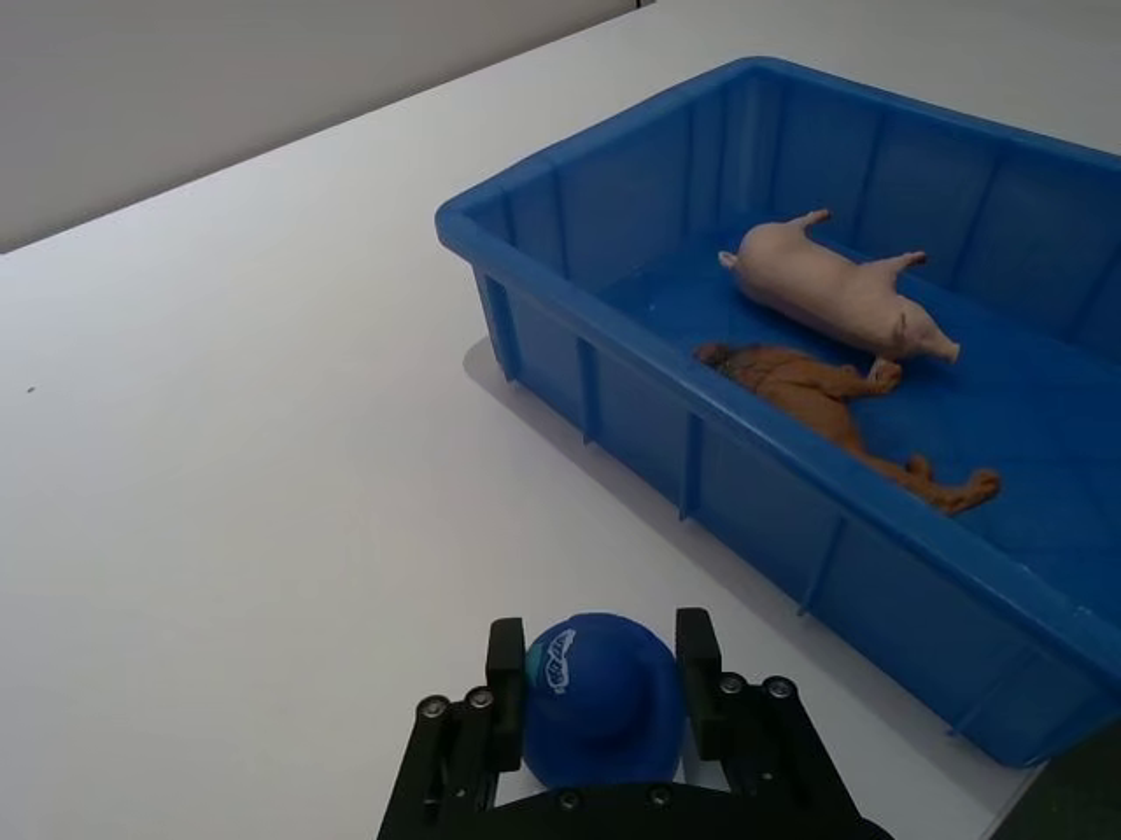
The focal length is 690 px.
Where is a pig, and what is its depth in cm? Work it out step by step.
Location: (850, 301)
Opposite edges: (747, 234), (934, 322)
Span in pixels = sqrt((934 - 747)^2 + (322 - 234)^2) = 207 px
Physical span: about 7.5 cm
Distance from the camera = focal length * physical span / span in pixels = 690 * 7.5 / 207 = 25.0 cm
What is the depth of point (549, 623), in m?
0.207
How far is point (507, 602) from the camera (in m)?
0.212
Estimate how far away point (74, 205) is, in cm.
38.4
